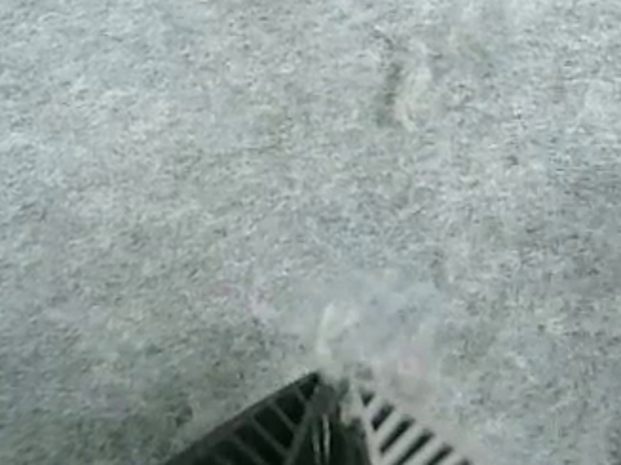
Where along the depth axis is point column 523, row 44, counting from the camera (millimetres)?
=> 276 millimetres
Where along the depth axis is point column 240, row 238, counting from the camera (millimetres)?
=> 243 millimetres
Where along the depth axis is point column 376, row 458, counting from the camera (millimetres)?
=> 108 millimetres
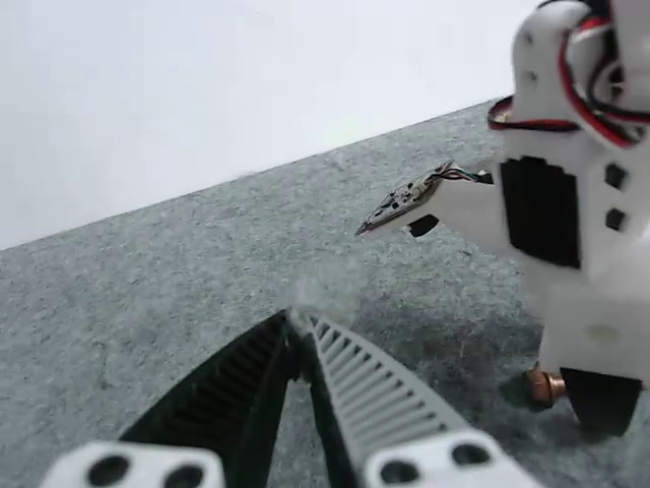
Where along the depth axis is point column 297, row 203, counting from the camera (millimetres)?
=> 392 millimetres
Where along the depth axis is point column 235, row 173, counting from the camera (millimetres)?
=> 452 millimetres
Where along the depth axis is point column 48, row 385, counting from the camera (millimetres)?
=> 281 millimetres
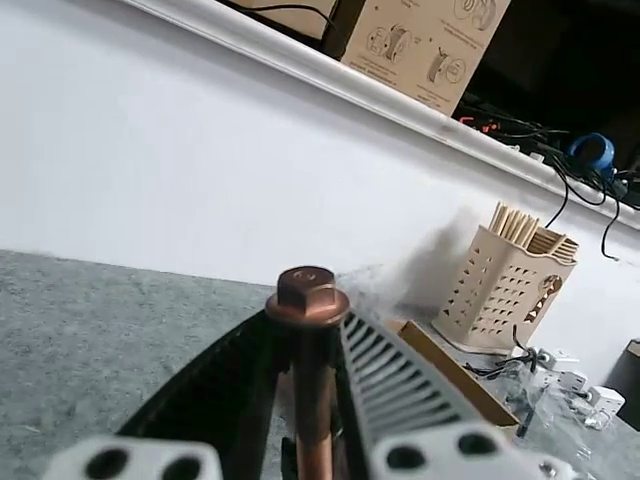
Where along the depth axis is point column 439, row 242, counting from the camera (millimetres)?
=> 643 millimetres
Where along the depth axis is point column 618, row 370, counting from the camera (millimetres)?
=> 981 millimetres
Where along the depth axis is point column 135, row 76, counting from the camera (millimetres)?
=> 393 millimetres
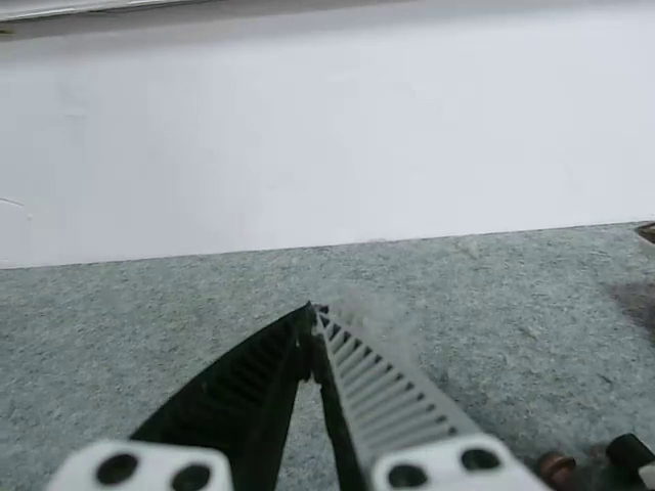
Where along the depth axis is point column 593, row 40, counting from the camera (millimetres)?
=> 389 millimetres
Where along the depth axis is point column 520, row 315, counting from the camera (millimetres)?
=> 343 millimetres
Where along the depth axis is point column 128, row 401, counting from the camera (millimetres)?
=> 300 millimetres
